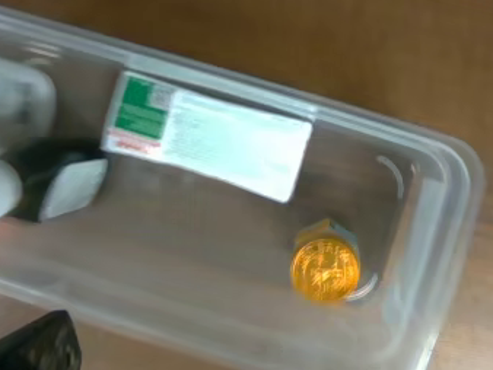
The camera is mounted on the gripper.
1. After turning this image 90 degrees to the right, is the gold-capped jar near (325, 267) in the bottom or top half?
bottom
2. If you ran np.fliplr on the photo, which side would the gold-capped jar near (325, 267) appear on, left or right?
left
